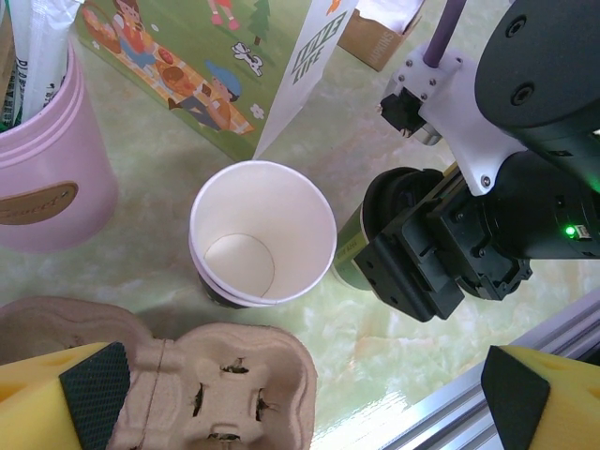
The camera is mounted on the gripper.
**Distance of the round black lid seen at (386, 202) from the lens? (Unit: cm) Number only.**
25.7

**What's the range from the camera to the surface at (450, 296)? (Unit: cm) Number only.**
20.7

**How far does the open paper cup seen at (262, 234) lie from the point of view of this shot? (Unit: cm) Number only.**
31.3

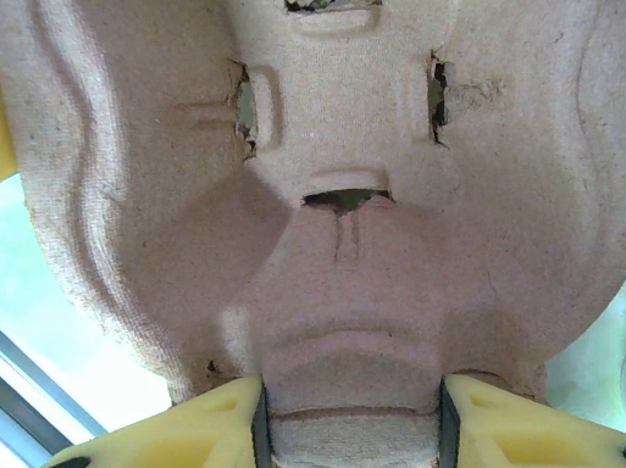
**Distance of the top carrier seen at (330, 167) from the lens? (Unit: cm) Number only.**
11.7

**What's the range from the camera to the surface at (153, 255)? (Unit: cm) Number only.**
9.3

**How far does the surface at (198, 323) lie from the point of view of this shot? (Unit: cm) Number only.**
9.3

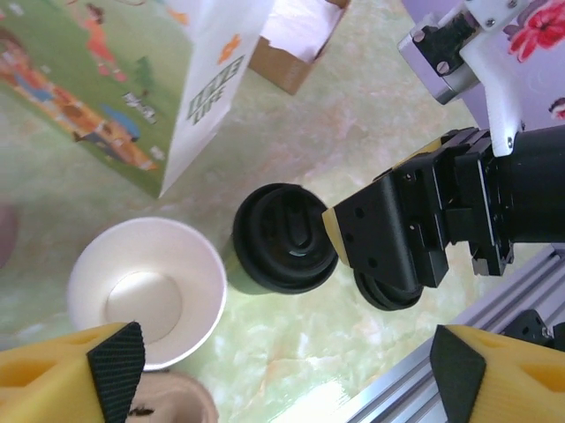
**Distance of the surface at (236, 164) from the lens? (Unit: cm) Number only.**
40.3

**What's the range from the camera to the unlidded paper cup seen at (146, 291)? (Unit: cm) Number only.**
29.9

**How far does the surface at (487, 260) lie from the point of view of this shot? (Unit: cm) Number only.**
15.8

